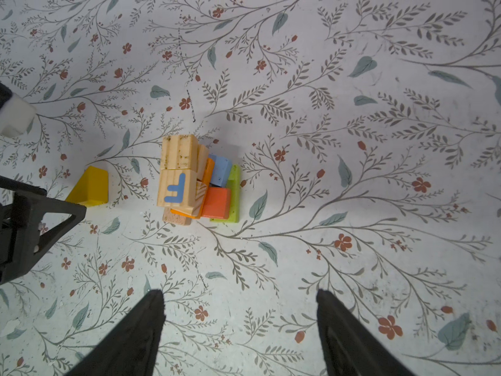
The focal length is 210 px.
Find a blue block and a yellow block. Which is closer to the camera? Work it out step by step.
Blue block: pixel (222, 167), depth ~ 21.9 cm
Yellow block: pixel (180, 145), depth ~ 18.5 cm
Depths: 18.5 < 21.9
Closer: yellow block
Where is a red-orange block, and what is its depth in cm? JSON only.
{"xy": [216, 208], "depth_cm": 21.2}
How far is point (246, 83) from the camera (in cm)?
26.5
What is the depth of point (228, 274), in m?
0.227
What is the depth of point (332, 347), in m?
0.081
